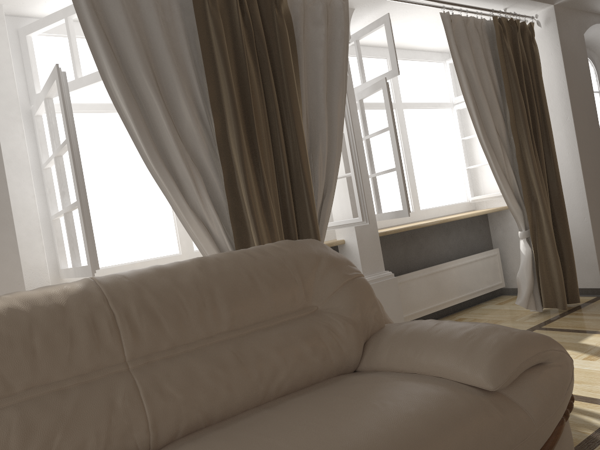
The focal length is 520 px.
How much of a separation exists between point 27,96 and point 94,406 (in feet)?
6.94

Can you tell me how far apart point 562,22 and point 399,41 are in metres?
1.27

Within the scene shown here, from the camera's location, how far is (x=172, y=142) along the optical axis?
2287 mm

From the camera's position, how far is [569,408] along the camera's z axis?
4.75ft

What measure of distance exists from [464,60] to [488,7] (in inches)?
22.3

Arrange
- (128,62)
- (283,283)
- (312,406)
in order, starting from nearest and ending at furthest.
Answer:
1. (312,406)
2. (283,283)
3. (128,62)

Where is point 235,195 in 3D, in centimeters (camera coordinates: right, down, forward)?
(-30, -14, 240)

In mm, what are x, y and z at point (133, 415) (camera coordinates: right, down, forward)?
(-403, 461, 1259)

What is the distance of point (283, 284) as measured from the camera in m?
1.69

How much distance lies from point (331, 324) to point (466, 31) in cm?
278

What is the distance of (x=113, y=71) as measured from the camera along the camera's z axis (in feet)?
7.13

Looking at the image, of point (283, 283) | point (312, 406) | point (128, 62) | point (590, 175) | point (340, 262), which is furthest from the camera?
point (590, 175)

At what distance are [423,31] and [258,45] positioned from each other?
6.85ft

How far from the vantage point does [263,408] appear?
56.5 inches

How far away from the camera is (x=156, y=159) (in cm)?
226

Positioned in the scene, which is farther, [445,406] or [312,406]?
[312,406]

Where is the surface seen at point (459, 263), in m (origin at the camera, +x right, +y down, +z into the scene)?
(1.33, 0.32, 4.31)

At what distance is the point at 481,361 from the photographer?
136 centimetres

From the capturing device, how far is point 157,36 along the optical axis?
232 centimetres

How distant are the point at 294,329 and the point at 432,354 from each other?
1.36 ft

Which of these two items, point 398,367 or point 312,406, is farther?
point 398,367

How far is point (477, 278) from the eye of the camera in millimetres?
4430
